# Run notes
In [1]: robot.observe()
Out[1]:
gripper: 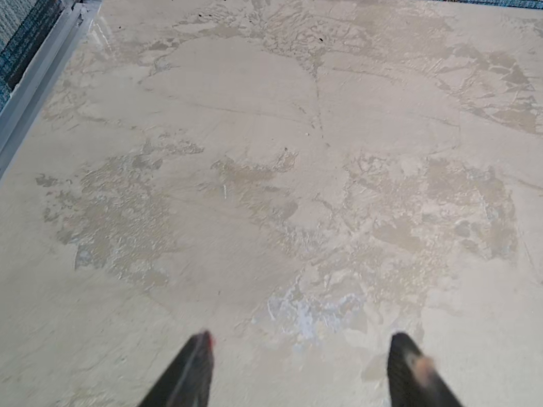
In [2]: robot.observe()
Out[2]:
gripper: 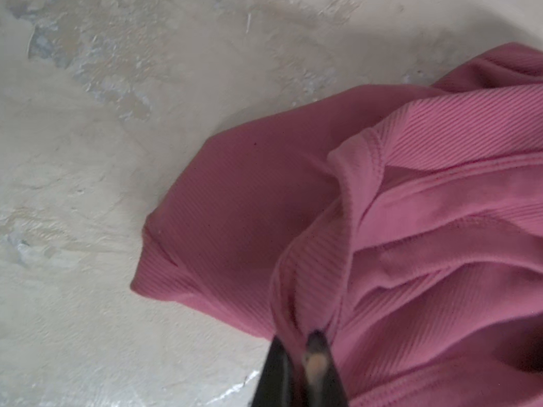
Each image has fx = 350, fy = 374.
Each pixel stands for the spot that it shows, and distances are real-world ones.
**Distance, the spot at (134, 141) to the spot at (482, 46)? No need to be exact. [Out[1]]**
Straight line: 38 centimeters.

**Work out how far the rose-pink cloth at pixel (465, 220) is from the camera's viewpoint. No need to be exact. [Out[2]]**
16 centimeters from the camera.

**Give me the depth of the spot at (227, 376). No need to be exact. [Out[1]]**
Roughly 24 centimeters from the viewpoint.

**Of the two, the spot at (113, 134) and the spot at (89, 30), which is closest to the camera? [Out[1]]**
The spot at (113, 134) is the nearer one.

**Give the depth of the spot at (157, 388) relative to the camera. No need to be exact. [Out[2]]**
The spot at (157, 388) sits about 19 centimeters away.

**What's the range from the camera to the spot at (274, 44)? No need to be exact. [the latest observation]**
Looks like 20 centimeters.

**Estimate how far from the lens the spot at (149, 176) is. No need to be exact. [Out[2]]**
It's about 19 centimeters away.

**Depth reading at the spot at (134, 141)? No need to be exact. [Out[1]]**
About 32 centimeters.

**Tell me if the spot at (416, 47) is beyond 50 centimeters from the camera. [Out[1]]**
Nope

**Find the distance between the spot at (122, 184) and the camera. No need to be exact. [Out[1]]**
Its depth is about 30 centimeters.

